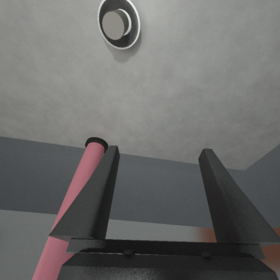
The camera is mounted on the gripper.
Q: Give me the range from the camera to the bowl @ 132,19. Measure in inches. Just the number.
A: 11.0
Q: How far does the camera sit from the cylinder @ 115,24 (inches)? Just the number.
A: 9.5
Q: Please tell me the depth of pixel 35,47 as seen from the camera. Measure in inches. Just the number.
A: 13.5
